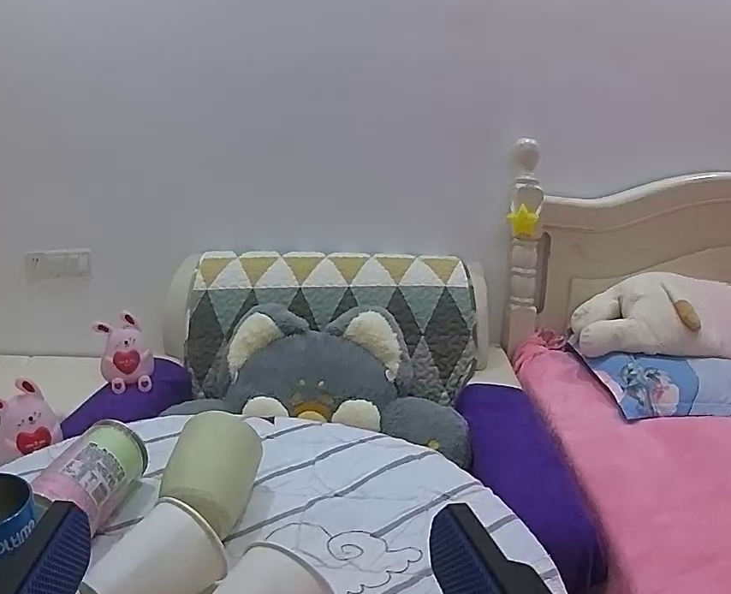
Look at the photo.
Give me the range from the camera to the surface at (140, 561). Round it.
About 0.3 m
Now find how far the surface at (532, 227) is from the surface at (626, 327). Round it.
About 0.3 m
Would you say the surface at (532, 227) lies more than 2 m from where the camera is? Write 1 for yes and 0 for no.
0
